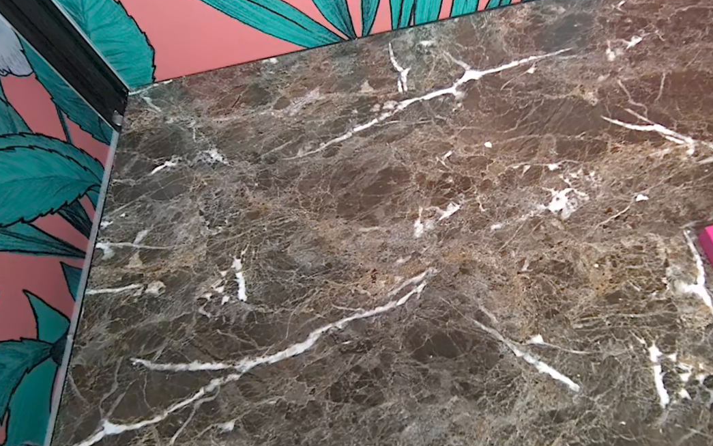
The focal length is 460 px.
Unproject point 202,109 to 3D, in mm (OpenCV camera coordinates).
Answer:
(-146, -104, 525)

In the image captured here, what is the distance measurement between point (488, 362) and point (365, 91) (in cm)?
28.5

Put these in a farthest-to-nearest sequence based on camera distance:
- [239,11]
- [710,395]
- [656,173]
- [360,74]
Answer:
[239,11] → [360,74] → [656,173] → [710,395]

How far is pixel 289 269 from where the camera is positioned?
38.8 cm

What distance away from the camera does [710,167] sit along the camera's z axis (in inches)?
12.71

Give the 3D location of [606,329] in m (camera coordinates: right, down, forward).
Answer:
(0.173, 0.069, 0.285)

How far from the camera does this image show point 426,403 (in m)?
0.298

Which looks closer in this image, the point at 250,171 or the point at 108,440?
the point at 108,440

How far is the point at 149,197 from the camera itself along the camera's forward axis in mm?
476

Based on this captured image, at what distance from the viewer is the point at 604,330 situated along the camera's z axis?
11.20 inches

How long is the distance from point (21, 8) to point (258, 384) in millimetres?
395

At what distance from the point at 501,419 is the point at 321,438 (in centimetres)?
12.0

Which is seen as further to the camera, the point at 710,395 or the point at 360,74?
the point at 360,74

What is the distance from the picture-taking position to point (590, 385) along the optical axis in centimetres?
27.0

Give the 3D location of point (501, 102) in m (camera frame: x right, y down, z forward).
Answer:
(0.137, -0.105, 0.420)

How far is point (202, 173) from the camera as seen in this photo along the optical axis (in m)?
0.473

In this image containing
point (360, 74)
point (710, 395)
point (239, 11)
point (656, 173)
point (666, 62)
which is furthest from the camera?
point (239, 11)

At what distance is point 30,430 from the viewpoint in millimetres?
415

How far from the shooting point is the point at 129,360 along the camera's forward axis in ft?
1.268

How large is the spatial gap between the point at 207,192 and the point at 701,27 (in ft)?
1.611

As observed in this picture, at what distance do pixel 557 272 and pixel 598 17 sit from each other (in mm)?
282

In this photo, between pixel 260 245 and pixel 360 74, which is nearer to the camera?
pixel 260 245

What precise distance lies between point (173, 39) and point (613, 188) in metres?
0.471
